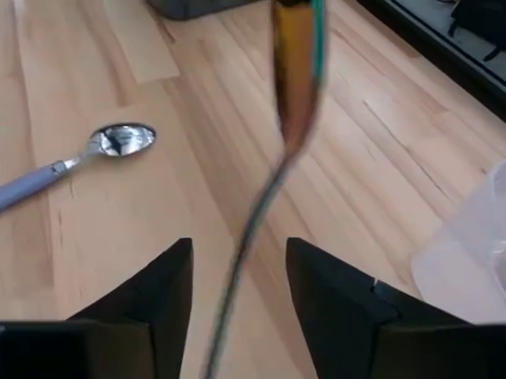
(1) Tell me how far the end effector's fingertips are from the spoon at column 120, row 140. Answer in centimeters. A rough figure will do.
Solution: 18 cm
